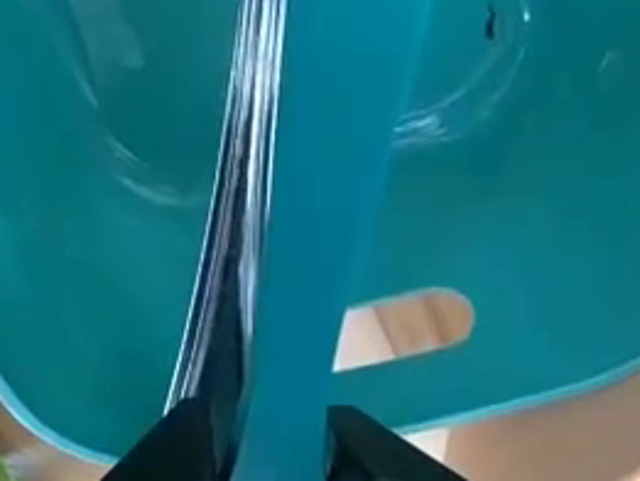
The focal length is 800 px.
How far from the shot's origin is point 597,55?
133 mm

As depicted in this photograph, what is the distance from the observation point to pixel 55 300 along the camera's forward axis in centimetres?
11.8

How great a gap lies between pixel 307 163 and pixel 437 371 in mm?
69

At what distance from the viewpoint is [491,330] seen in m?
0.134

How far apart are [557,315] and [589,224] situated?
15 mm

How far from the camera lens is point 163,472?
78mm

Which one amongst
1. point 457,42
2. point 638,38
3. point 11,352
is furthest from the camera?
point 457,42

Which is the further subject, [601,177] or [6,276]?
[601,177]

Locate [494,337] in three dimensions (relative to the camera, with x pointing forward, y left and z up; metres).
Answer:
(0.133, -0.027, -0.016)

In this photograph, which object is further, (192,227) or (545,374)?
(192,227)

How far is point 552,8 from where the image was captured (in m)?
0.140

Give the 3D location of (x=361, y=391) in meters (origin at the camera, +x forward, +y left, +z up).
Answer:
(0.129, -0.006, -0.024)

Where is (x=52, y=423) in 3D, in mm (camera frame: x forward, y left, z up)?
(110, 39, -26)

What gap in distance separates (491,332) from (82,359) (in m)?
0.066

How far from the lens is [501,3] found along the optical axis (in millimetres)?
145

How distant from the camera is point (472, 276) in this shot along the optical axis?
0.141m

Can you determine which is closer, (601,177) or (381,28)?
(381,28)

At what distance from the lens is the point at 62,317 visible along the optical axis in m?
0.118

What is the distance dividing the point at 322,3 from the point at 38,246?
0.233 ft

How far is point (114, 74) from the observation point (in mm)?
139

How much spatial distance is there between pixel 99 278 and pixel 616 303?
0.082 meters

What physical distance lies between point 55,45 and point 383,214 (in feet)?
0.217

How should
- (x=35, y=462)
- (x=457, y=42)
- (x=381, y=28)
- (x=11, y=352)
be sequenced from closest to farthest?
(x=381, y=28), (x=11, y=352), (x=457, y=42), (x=35, y=462)
